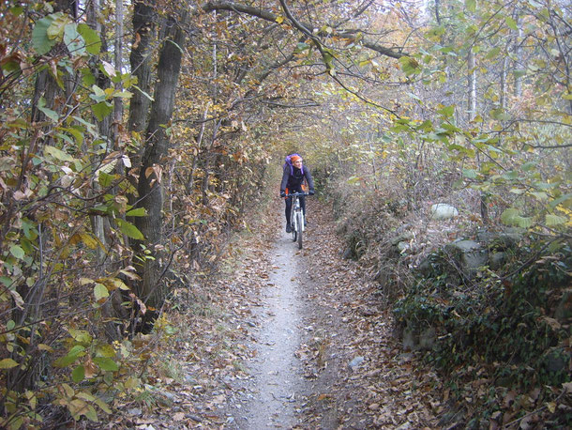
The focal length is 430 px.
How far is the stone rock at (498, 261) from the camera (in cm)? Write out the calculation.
Edges: (497, 251), (497, 269)
Physical span ≈ 20.5 cm
Span in the image = 269 − 251 = 18 px
Depth = focal length × physical span / span in the image = 430 × 20.5 / 18 = 489.7 cm
